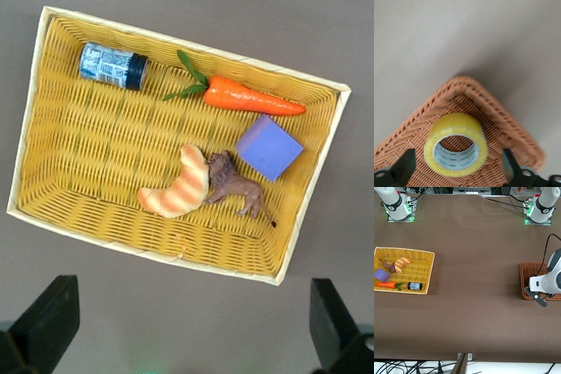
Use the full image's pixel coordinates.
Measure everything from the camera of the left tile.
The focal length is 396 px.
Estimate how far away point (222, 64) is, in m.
0.495
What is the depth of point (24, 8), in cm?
52.5
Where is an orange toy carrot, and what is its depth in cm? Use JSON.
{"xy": [253, 95], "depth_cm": 52.6}
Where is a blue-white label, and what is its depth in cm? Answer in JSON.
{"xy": [113, 65], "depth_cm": 49.0}
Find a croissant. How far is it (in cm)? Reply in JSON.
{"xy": [175, 187], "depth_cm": 55.4}
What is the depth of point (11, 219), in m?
0.586
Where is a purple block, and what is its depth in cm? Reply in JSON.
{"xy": [270, 147], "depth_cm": 50.6}
